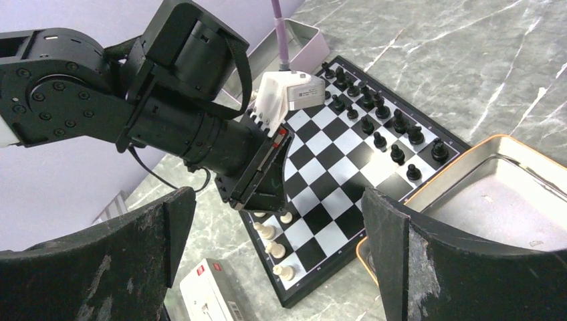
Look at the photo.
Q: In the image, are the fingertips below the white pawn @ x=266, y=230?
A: No.
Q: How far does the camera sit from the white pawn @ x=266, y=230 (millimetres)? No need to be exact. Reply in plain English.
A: Around 388 mm.
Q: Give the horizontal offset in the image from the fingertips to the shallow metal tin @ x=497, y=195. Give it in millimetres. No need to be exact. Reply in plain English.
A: Around 222 mm right.
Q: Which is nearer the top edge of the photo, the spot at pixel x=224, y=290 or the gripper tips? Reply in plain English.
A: The gripper tips are closer to the top edge than the spot at pixel x=224, y=290.
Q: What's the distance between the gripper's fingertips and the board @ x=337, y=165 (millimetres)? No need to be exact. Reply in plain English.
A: I'd put it at 253 mm.
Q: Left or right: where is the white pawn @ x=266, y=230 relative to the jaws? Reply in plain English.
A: The answer is left.
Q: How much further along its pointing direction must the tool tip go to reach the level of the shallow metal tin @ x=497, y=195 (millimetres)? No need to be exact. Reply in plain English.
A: Approximately 83 mm.
